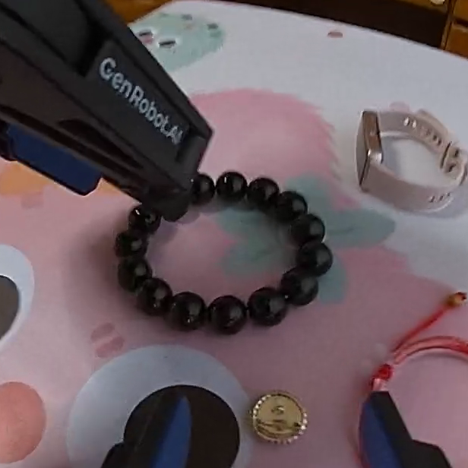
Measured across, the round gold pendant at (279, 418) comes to 2 cm.
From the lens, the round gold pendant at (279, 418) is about 16 cm away.
